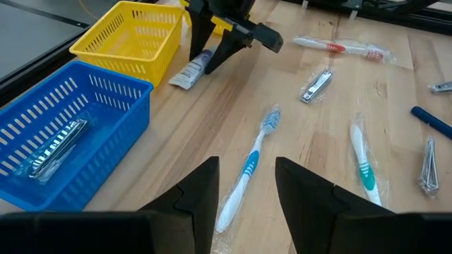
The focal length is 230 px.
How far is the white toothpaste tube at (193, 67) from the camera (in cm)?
34.5
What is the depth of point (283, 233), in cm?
21.3
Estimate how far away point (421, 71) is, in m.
0.384
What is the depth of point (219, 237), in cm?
20.8
